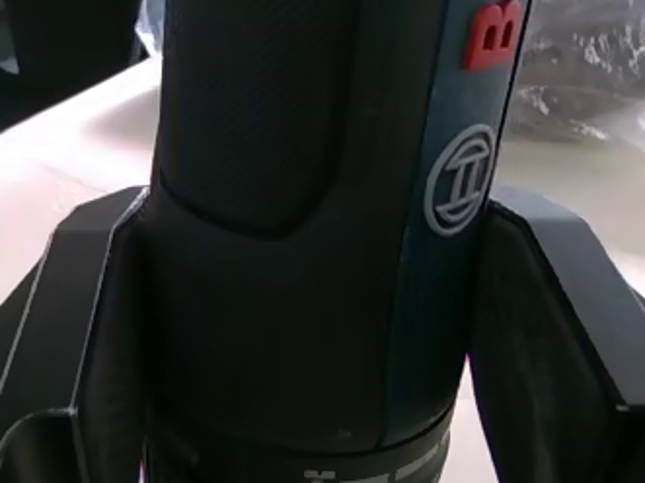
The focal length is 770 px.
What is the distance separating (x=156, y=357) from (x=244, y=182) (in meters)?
0.026

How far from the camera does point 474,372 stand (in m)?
0.089

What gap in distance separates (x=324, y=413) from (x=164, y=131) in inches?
1.30

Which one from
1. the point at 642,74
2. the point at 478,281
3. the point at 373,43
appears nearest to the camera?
the point at 373,43

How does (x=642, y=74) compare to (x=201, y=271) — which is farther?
(x=642, y=74)

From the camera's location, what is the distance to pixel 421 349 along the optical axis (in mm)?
79

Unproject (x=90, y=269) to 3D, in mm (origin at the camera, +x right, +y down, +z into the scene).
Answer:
(-22, 3, 72)

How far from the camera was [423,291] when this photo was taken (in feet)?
0.247

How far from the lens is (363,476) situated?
0.084 m

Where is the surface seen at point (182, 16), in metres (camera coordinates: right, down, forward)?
(-0.013, -0.021, 0.069)

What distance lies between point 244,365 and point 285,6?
0.118 feet

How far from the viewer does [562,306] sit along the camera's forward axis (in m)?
0.068

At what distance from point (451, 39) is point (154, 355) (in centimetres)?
4.7

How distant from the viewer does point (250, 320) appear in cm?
7.5

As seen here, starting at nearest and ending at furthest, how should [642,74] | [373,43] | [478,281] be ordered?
[373,43] → [478,281] → [642,74]

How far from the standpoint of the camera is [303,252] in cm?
7.1

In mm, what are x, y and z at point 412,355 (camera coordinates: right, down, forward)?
(9, 11, 79)

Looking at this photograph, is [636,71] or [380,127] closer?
[380,127]

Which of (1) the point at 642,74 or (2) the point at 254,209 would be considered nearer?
(2) the point at 254,209

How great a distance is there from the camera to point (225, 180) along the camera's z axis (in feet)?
0.233

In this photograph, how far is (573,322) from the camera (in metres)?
0.067
